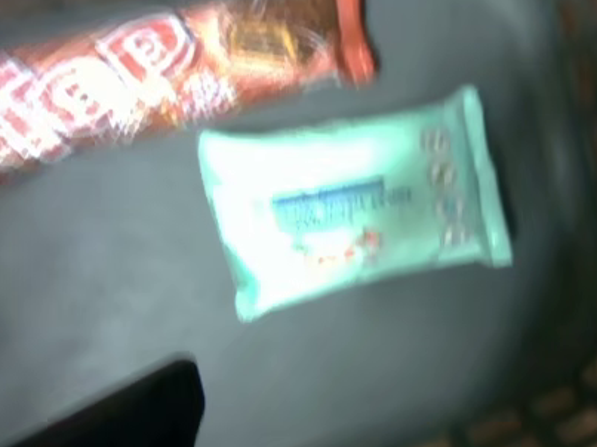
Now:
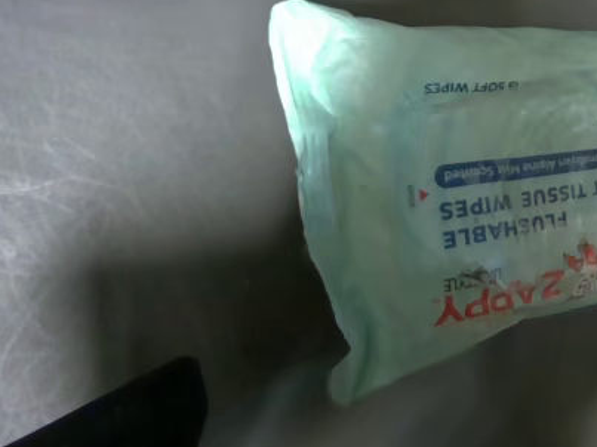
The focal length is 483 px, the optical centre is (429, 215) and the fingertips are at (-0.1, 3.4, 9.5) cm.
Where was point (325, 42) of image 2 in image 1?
[217, 148]
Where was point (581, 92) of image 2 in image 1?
[359, 148]
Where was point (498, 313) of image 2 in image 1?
[322, 269]
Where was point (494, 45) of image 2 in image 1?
[301, 133]
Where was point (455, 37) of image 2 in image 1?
[280, 134]
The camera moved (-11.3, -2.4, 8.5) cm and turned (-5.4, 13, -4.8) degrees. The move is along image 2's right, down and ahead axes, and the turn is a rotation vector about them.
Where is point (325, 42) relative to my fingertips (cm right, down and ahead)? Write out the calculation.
In image 1: (217, 148)
Lens distortion: small
With the camera's turn undone = (217, 148) rotated by (5.4, -13, 4.8) degrees = (72, 62)
Shift in x = 72 - 325 = -253 px
Pixels from centre = 72 - 429 = -357 px
Depth = (focal length * move right - pixels from centre * move ahead) / shift = (483 * (-11.3) - (-357) * 8.5) / (-253) = (-5457.9 - (-3034.5)) / (-253) = -2423.4 / (-253) = 9.6 cm
Right of the camera = (x - centre x) * depth / focal length = (325 - 429) * 9.6 / 483 = -2.1 cm
Down from the camera = (y - centre y) * depth / focal length = (42 - 215) * 9.6 / 483 = -3.4 cm
From the fingertips = (right, down, depth) - fingertips = (-2.1, -3.4, 9.6) - (-0.1, 3.4, 9.5) = (-2.0, -6.8, 0.1) cm
If I closed now, would that point be between the fingertips? no
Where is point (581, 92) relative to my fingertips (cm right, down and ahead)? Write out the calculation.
In image 1: (359, 148)
Lens distortion: small
With the camera's turn undone = (359, 148) rotated by (5.4, -13, 4.8) degrees = (247, 84)
Shift in x = 247 - 581 = -334 px
Pixels from centre = 247 - 429 = -182 px
Depth = (focal length * move right - pixels from centre * move ahead) / shift = (483 * (-11.3) - (-182) * 8.5) / (-334) = (-5457.9 - (-1547)) / (-334) = -3910.9 / (-334) = 11.7 cm
Right of the camera = (x - centre x) * depth / focal length = (581 - 429) * 11.7 / 483 = 3.7 cm
Down from the camera = (y - centre y) * depth / focal length = (92 - 215) * 11.7 / 483 = -3.0 cm
From the fingertips = (right, down, depth) - fingertips = (3.7, -3.0, 11.7) - (-0.1, 3.4, 9.5) = (3.8, -6.4, 2.2) cm
If I closed now, would that point be between the fingertips? no
